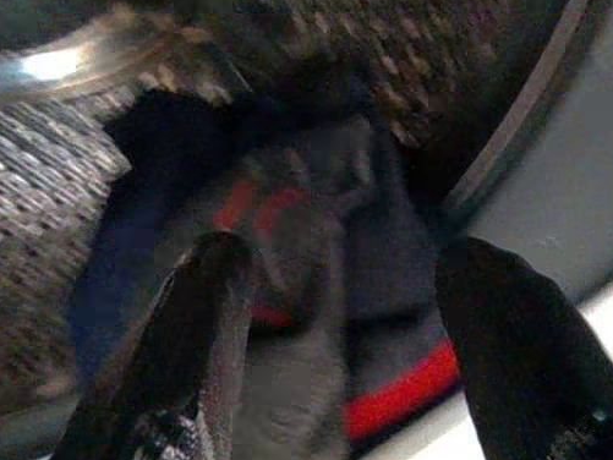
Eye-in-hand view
Range to point (532, 144)? Use cm.
Answer:
Roughly 16.3 centimeters.
How far away from the viewer does point (214, 448) sit? Use cm.
Answer:
Estimated at 6.7 centimeters.
Camera-to-point (557, 171) range? Use cm.
Answer:
Around 16.2 centimeters.
Say the depth of point (578, 67). Use cm.
Answer:
14.9 centimeters or so.
Please give distance of point (133, 338) from point (532, 144). Use cm.
Answer:
I get 14.5 centimeters.
Say the depth of point (558, 349). Use cm.
Answer:
The depth is 6.2 centimeters.
Taking depth into account, what's the distance between point (558, 349) and point (158, 355)? Use cm.
Answer:
Approximately 5.1 centimeters.
What's the range from the camera to point (133, 338)? Use cm.
Answer:
It's 6.5 centimeters away.
